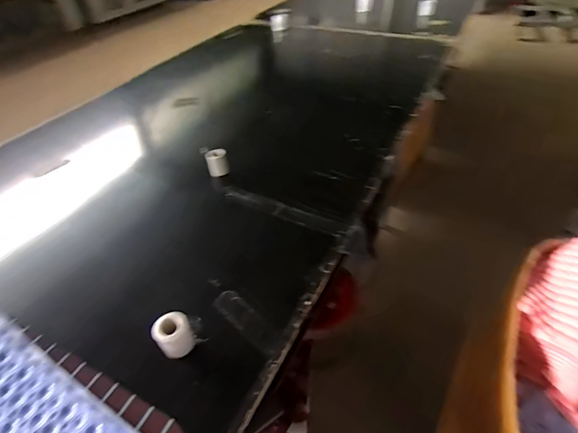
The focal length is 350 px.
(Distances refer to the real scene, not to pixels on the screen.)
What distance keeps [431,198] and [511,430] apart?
2044 millimetres

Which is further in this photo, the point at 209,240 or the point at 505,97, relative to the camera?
the point at 505,97

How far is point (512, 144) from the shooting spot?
236.3 cm

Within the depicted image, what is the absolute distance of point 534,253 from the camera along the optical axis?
3.317ft

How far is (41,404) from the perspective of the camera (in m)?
0.520

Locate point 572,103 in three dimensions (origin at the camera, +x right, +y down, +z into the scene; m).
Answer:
(1.796, -0.719, 2.199)

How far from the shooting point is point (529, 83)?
2263 mm

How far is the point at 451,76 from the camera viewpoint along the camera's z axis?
231.5 cm

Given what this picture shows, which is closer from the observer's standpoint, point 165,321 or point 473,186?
point 165,321

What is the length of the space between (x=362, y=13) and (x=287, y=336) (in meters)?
2.191

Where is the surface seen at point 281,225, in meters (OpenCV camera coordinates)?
(-0.022, 0.026, 0.972)

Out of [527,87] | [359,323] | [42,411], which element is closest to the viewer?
[42,411]

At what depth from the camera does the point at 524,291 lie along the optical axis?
2.981 ft

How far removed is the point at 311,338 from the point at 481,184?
74.12 inches

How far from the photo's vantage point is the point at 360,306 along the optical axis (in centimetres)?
190.5

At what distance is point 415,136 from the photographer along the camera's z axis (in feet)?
6.410

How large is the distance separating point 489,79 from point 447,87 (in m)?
0.265

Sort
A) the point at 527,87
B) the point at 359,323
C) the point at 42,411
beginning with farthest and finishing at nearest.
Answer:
the point at 527,87, the point at 359,323, the point at 42,411

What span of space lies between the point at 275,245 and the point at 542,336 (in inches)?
27.01

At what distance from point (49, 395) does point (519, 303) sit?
3.298 feet

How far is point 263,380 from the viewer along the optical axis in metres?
0.570

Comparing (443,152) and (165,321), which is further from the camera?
(443,152)

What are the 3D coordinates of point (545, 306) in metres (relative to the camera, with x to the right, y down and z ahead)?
(0.634, 0.224, 0.858)
